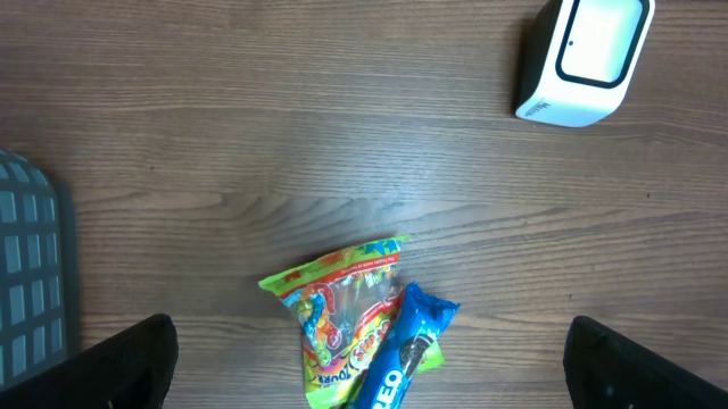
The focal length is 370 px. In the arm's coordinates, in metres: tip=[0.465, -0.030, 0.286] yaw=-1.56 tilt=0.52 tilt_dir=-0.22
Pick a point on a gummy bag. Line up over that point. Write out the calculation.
Gummy bag: at (339, 291)
Spot straight below the gripper: (330, 254)
Offset right in the image ≈ 0.008 m
Offset up in the image ≈ -0.031 m
Image right, in the arm's axes = (cos(yaw), sin(yaw)) = (cos(-1.56), sin(-1.56)) = (0.011, -1.000)
Image up, in the arm's axes = (-sin(yaw), cos(yaw)) = (1.000, 0.011)
Move = offset right × image right + offset up × image up = 0.008 × (0.011, -1.000) + (-0.031) × (1.000, 0.011) = (-0.031, -0.008) m
Target = tip + move = (0.465, -0.030) + (-0.031, -0.008) = (0.434, -0.038) m
Distance to move = √((-0.031)² + (-0.008)²) = 0.032 m
Lined up to begin with (within 0.02 m)? 0.032 ≥ 0.02, so no
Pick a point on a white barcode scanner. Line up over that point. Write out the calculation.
White barcode scanner: at (589, 32)
Spot straight below the gripper: (330, 254)
Offset right in the image ≈ 0.234 m
Offset up in the image ≈ 0.208 m
Image right, in the arm's axes = (cos(yaw), sin(yaw)) = (cos(-1.56), sin(-1.56)) = (0.011, -1.000)
Image up, in the arm's axes = (-sin(yaw), cos(yaw)) = (1.000, 0.011)
Move = offset right × image right + offset up × image up = 0.234 × (0.011, -1.000) + 0.208 × (1.000, 0.011) = (0.211, -0.232) m
Target = tip + move = (0.465, -0.030) + (0.211, -0.232) = (0.676, -0.262) m
Distance to move = √(0.211² + (-0.232)²) = 0.314 m
Lined up to begin with (within 0.02 m)? 0.314 ≥ 0.02, so no
